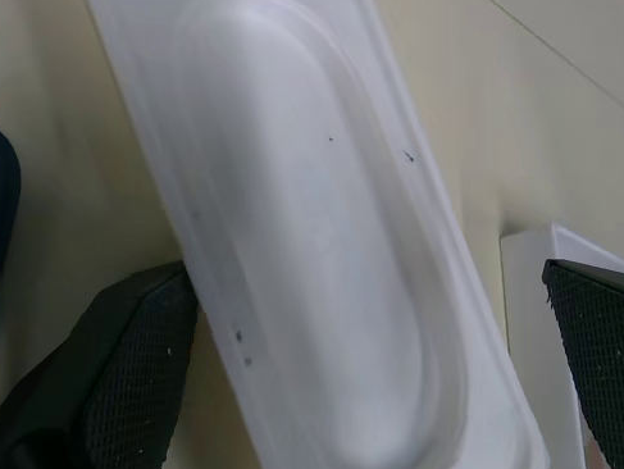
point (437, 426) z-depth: 12 cm
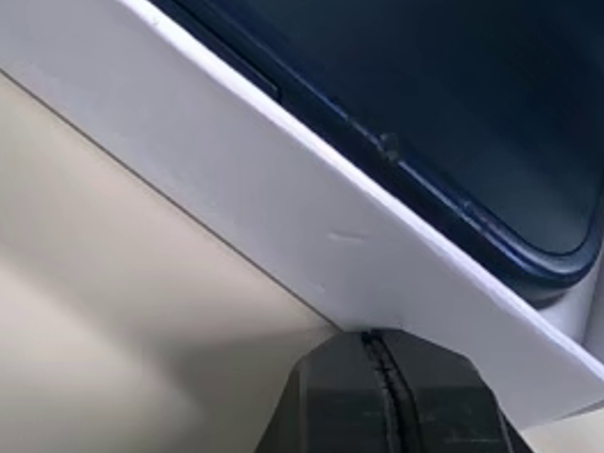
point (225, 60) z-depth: 9 cm
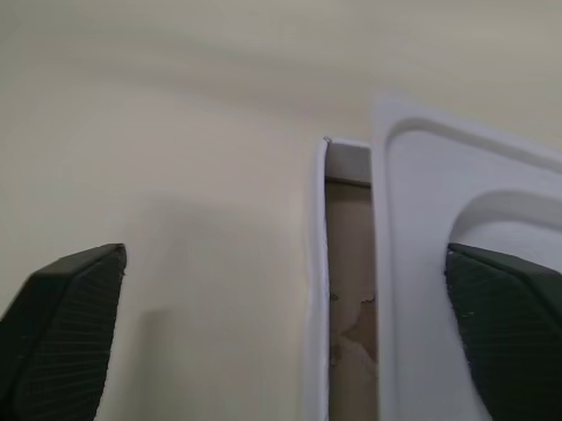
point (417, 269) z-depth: 10 cm
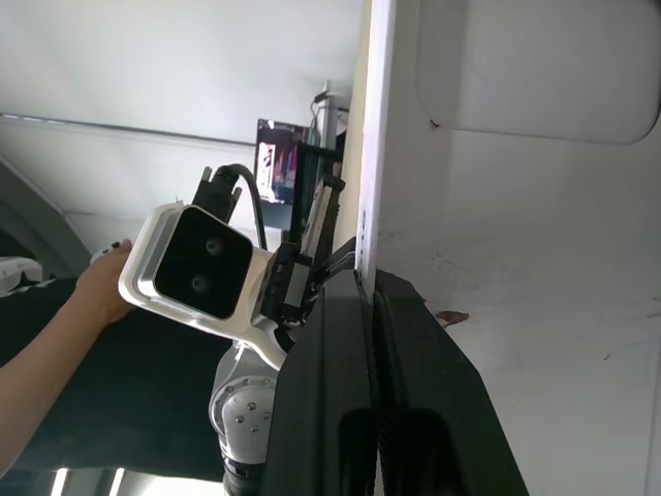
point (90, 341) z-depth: 63 cm
